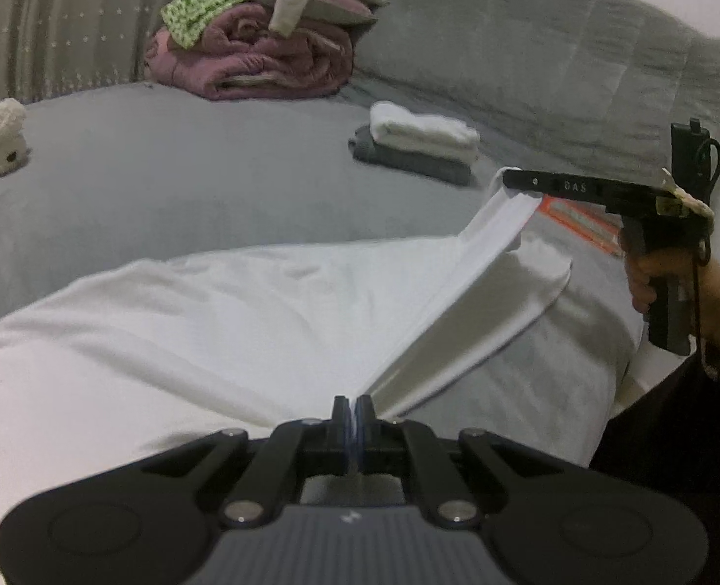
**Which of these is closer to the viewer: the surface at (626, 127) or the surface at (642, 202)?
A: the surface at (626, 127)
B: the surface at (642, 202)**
B

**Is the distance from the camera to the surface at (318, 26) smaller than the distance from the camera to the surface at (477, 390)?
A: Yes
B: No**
B

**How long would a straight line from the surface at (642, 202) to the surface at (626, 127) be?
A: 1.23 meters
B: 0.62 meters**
B

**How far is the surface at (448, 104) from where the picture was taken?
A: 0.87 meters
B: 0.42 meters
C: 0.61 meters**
A

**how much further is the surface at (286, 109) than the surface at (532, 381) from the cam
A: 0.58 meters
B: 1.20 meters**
A

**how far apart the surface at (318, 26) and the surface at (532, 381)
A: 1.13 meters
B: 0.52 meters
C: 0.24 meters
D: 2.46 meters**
A

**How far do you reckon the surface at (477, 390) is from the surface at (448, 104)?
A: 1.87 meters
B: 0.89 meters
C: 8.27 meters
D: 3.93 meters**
B

